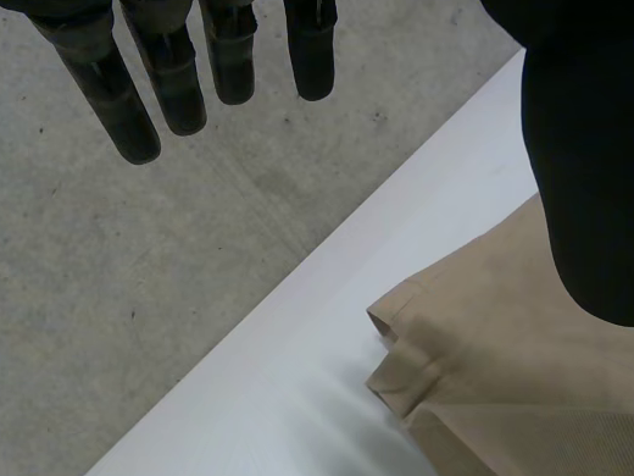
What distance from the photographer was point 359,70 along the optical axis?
678 mm

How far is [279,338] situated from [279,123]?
299 mm

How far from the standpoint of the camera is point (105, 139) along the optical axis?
56.0 centimetres

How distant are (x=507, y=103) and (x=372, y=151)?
0.187 metres

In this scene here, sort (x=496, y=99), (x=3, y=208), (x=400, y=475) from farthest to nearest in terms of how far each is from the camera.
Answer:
1. (x=496, y=99)
2. (x=3, y=208)
3. (x=400, y=475)

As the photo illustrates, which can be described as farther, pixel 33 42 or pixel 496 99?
pixel 496 99

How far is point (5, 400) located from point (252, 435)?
0.345 metres

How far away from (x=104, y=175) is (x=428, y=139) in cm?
44.8

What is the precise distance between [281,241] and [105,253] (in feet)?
0.706

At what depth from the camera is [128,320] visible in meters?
0.570

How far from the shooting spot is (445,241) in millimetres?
396

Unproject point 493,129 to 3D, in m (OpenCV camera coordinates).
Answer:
(0.199, -0.121, 0.542)

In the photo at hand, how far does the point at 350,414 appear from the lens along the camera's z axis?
0.959 feet

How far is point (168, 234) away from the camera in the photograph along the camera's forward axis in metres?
0.587

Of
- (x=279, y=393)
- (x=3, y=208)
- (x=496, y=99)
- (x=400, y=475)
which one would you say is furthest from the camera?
(x=496, y=99)

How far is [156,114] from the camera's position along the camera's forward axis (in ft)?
1.897

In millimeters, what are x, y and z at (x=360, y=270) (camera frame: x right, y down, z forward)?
(43, 32, 471)

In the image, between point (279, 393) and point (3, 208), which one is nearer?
point (279, 393)

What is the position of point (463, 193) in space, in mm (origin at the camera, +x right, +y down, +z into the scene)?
(139, -42, 453)

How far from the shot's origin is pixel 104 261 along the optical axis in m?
0.560

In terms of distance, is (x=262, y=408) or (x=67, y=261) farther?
(x=67, y=261)

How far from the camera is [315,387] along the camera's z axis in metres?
0.347

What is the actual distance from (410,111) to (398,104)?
0.87 inches
